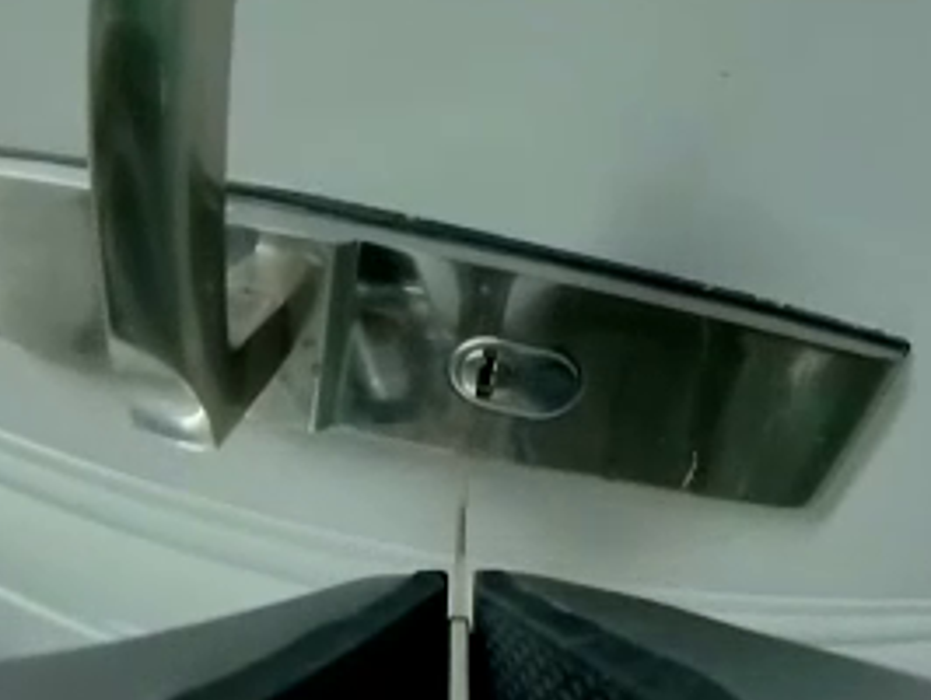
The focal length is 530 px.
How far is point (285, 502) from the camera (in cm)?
19.4
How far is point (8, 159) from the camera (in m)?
0.13
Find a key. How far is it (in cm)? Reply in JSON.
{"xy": [456, 523], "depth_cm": 19.4}
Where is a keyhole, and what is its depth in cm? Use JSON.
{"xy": [509, 372], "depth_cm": 15.4}
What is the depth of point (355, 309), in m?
0.14
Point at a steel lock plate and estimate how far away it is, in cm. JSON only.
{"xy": [719, 397], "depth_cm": 15.9}
